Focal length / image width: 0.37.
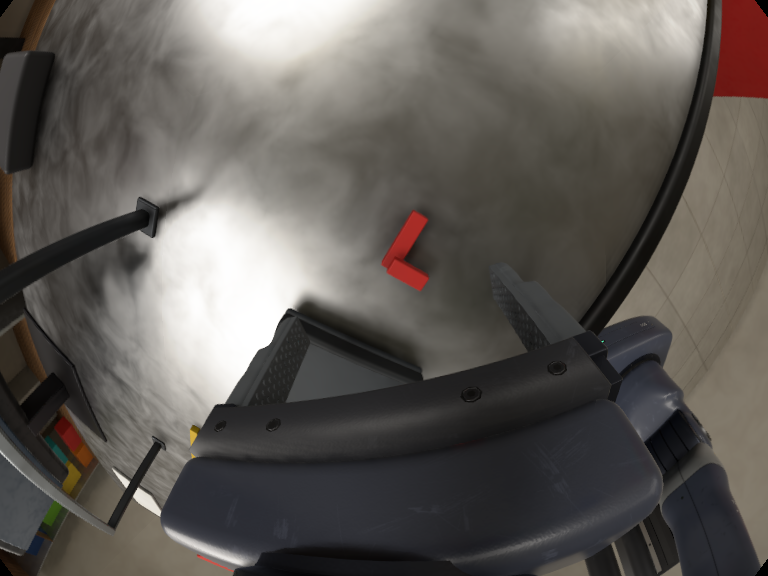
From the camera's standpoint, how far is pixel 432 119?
16.3 cm

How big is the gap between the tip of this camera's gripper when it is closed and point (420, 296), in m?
0.067

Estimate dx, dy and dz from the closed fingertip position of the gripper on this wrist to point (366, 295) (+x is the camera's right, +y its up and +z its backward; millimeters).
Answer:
(-19, 5, -64)

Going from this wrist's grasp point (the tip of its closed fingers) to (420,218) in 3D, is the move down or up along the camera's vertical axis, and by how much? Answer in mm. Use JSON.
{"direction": "up", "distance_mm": 57}

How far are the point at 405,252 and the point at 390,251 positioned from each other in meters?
0.010

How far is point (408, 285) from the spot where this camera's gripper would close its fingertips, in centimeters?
6.2

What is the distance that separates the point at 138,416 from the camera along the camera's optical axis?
340 mm

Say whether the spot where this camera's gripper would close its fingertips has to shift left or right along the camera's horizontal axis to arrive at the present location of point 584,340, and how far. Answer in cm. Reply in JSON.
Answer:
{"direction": "right", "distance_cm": 5.6}

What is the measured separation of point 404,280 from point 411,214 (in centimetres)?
4.6

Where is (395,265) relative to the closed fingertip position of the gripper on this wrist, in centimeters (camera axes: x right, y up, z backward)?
(0.3, 2.6, -3.5)

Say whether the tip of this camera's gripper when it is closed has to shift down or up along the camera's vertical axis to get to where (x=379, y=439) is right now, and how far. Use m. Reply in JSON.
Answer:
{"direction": "down", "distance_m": 0.021}

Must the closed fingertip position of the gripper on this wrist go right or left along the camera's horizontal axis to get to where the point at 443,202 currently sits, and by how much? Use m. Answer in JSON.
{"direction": "right", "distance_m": 0.036}

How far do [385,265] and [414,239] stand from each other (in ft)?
0.091

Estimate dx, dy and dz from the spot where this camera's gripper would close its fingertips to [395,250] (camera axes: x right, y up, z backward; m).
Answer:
(0.003, 0.037, -0.039)

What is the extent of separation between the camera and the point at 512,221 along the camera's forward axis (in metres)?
0.190

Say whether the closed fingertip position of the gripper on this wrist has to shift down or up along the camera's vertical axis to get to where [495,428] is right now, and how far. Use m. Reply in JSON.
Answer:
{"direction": "down", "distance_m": 0.016}

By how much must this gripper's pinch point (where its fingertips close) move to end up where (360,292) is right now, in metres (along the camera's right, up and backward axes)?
(-0.023, 0.007, -0.063)

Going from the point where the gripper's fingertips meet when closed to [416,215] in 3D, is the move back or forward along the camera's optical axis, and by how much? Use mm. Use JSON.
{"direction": "forward", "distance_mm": 29}

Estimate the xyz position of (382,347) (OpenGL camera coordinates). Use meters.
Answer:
(-0.001, -0.051, -0.239)

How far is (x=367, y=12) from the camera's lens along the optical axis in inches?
5.09
